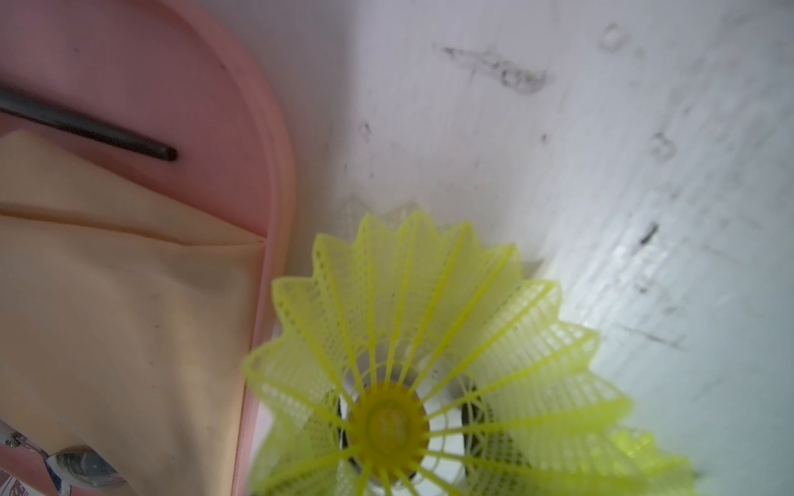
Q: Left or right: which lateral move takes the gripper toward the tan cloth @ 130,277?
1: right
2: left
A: 2
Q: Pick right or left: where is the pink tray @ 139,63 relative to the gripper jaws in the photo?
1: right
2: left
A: 2
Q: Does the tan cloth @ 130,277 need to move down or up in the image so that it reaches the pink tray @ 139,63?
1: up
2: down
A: 1
